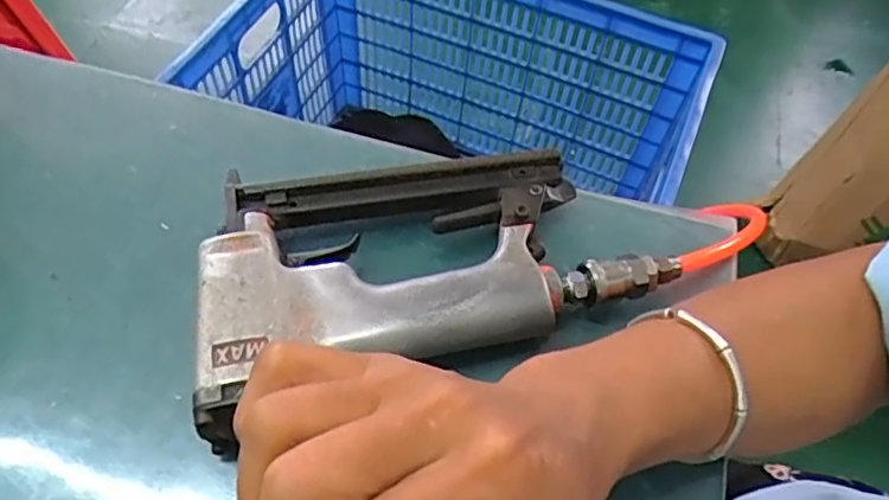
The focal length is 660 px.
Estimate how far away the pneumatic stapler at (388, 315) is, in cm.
32.2
